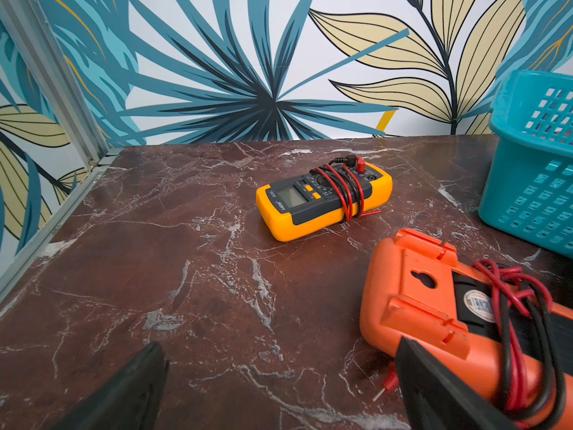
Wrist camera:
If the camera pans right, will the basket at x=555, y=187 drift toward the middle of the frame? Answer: yes
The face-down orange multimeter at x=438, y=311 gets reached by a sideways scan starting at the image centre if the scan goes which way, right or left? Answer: right
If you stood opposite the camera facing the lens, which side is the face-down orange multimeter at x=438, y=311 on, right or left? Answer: left
